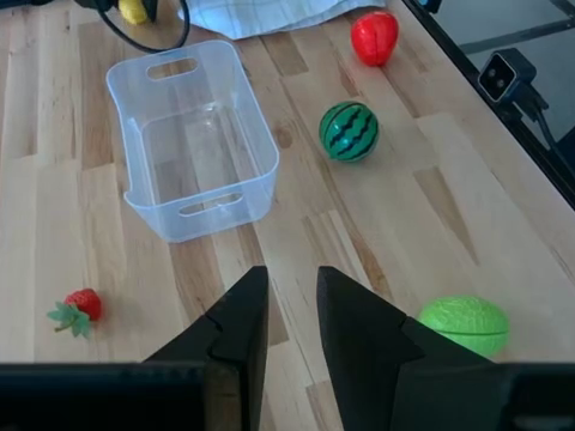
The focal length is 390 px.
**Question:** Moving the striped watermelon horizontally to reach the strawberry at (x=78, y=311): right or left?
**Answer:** left

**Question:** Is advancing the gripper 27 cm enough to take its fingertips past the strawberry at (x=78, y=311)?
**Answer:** yes

